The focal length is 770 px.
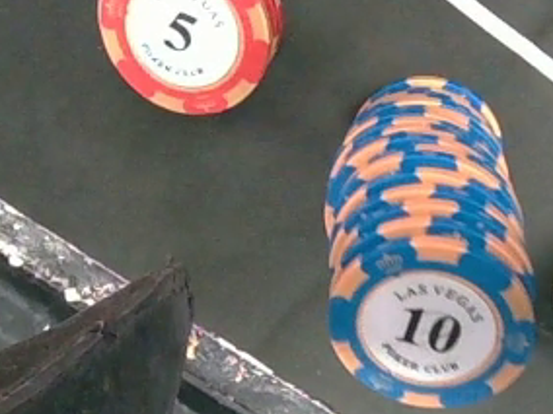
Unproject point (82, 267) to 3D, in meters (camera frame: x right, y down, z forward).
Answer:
(-0.061, 0.019, 0.256)

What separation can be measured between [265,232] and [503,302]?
0.10 m

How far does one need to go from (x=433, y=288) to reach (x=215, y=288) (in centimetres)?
11.1

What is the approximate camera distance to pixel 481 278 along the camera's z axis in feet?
0.44

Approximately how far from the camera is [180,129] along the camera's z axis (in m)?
0.21

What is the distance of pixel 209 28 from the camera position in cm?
17.5

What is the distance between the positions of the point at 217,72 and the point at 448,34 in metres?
0.06

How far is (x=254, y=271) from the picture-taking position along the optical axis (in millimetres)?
231

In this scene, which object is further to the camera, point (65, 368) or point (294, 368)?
point (294, 368)

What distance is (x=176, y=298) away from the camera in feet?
0.48

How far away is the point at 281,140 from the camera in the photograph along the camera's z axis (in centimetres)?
20.7

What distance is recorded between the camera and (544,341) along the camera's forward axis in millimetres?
219

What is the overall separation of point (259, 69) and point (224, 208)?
57 mm

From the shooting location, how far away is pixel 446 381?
0.15m

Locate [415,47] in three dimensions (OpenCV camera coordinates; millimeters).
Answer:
(34, -39, 185)

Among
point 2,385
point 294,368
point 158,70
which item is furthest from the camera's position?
point 294,368

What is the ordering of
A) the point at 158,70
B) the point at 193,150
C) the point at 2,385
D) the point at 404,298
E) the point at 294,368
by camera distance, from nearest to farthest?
1. the point at 2,385
2. the point at 404,298
3. the point at 158,70
4. the point at 193,150
5. the point at 294,368

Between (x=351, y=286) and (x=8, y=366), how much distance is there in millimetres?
64

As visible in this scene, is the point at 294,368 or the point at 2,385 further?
the point at 294,368

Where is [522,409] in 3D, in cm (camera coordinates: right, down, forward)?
(7.7, 6.4, 23.3)

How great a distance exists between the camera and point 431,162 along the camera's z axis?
0.476 feet

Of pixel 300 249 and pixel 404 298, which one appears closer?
pixel 404 298
